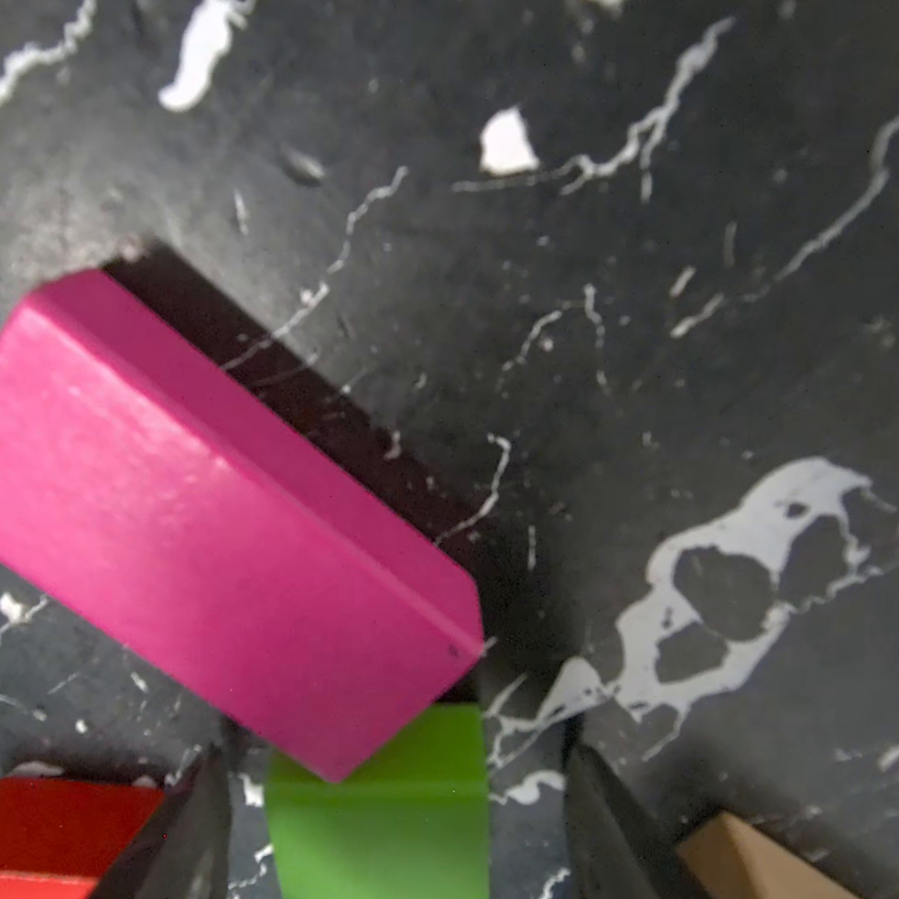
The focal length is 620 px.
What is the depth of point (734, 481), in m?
0.078
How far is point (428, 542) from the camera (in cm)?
7.8
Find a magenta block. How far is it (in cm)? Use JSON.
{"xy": [202, 521], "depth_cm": 6.6}
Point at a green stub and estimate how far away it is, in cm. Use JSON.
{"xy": [381, 835], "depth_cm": 8.4}
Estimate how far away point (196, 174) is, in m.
0.067
